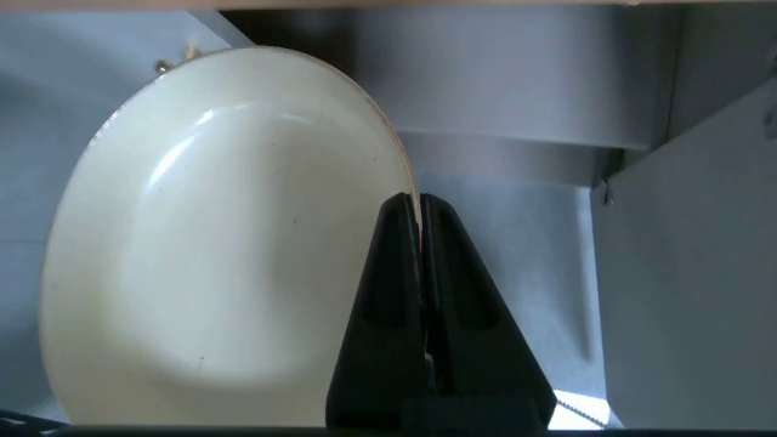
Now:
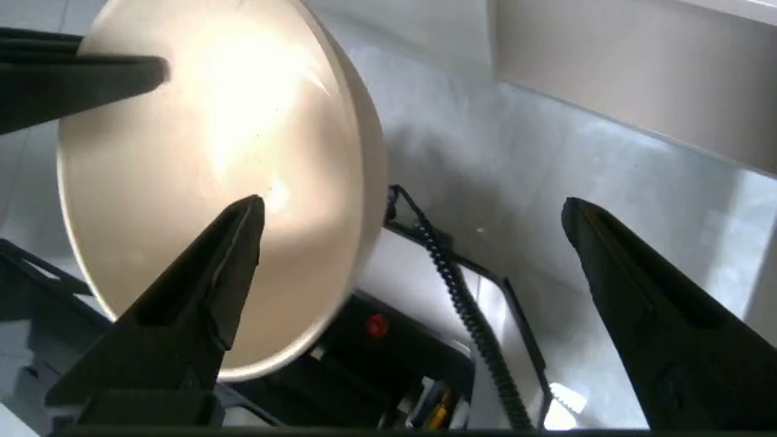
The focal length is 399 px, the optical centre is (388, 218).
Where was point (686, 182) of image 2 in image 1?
[540, 204]
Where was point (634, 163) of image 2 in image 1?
[505, 200]
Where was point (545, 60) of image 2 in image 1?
[421, 155]
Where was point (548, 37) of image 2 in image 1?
[418, 141]
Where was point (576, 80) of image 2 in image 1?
[443, 163]
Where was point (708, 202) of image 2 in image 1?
[557, 213]
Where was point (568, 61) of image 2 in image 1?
[435, 152]
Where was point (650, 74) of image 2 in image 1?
[484, 149]
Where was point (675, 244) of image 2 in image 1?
[549, 246]
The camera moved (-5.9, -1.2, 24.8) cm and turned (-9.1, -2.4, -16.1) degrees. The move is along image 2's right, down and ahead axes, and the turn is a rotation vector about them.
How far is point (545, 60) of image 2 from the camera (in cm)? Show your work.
In image 1: (421, 155)
Lens distortion: small
Corrected for the turn = (421, 155) rotated by (9.1, 2.4, 16.1) degrees = (465, 103)
Disparity in x = 465 - 545 = -80 px
Pixels from centre = 465 - 388 = 77 px
Depth = (focal length × move right - pixels from centre × move ahead) / disparity = (399 × (-5.9) - 77 × 24.8) / (-80) = (-2354.1 - 1909.6) / (-80) = -4263.7 / (-80) = 53.3 cm
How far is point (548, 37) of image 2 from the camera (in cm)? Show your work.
In image 1: (418, 141)
Lens distortion: small
Corrected for the turn = (418, 141) rotated by (9.1, 2.4, 16.1) degrees = (467, 87)
Disparity in x = 467 - 548 = -81 px
Pixels from centre = 467 - 388 = 79 px
Depth = (focal length × move right - pixels from centre × move ahead) / disparity = (399 × (-5.9) - 79 × 24.8) / (-81) = (-2354.1 - 1959.2) / (-81) = -4313.3 / (-81) = 53.3 cm
